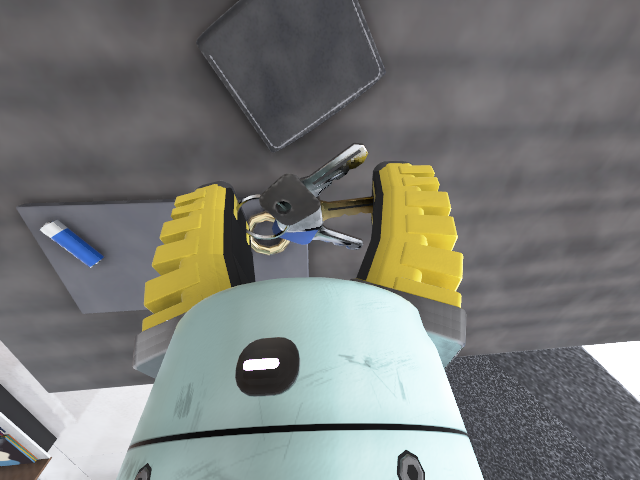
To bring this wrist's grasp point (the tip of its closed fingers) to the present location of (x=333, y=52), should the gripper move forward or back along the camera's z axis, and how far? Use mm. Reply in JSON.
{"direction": "forward", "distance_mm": 60}

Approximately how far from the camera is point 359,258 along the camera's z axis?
28.7 cm

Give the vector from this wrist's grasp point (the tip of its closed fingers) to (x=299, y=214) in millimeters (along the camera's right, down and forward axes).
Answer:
(-3, 3, -5)

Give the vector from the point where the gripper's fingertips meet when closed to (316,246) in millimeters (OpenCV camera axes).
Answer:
(3, 22, 157)

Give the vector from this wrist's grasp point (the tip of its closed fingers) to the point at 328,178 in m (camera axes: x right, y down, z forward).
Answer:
(0.010, -0.011, -0.017)

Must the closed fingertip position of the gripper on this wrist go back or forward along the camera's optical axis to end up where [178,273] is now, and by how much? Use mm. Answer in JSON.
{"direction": "back", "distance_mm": 43}

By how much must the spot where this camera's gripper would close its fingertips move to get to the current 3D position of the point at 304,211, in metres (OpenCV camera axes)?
(-0.001, 0.002, -0.006)

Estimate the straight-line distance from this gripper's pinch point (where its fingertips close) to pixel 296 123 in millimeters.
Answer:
114

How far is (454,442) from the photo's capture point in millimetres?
37

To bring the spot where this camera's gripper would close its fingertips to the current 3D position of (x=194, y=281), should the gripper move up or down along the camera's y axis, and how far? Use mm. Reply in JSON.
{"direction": "down", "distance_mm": 27}

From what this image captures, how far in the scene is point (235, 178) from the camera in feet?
0.76

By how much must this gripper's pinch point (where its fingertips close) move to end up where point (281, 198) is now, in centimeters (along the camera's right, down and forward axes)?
(-1.0, -0.4, -1.2)

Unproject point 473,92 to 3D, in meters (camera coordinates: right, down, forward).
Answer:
(0.136, -0.131, 0.215)

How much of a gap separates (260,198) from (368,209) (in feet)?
0.16

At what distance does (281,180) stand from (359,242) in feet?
0.19

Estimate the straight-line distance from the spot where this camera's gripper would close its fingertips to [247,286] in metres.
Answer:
0.07

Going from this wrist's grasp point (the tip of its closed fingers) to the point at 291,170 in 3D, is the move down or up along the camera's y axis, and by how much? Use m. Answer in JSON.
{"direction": "up", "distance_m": 0.052}

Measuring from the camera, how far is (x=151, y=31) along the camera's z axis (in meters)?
0.18

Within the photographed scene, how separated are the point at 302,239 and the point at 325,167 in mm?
45

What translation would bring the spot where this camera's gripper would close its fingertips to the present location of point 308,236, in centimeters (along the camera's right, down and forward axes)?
(0.0, 1.3, 1.1)
